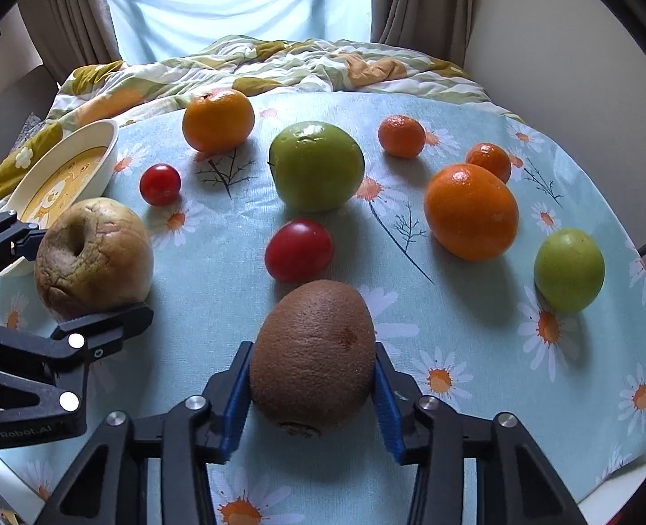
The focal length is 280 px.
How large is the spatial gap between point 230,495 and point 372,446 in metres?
0.071

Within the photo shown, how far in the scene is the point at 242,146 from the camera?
20.8 centimetres

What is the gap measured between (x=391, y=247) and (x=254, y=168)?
0.115 meters

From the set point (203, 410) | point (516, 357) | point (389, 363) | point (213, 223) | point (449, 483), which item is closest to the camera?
point (449, 483)

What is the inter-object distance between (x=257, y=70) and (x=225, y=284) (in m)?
0.904

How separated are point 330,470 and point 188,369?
85 millimetres

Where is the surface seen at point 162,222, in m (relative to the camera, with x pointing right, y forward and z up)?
(-0.111, 0.168, 0.029)

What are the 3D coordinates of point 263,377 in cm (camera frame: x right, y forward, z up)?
(-2.1, 9.1, -4.1)

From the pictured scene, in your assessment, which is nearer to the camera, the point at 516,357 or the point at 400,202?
the point at 516,357

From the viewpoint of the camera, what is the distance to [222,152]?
202mm

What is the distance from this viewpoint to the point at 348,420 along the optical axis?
9.1 centimetres

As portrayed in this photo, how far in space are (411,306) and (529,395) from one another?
0.301ft

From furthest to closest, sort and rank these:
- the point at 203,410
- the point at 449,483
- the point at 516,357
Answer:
the point at 516,357 → the point at 203,410 → the point at 449,483

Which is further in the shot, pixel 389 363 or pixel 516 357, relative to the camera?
pixel 516 357

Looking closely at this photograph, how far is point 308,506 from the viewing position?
87 mm

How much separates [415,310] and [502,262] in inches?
3.01

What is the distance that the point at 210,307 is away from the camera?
138 millimetres

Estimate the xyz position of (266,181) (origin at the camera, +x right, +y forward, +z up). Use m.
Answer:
(-0.039, 0.185, 0.057)

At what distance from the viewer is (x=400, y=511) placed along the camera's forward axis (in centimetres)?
8.5

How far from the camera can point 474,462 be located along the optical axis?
3.76 inches

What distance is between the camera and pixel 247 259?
0.153m

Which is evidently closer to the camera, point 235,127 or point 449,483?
point 449,483

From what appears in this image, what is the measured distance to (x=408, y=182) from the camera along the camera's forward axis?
0.615ft
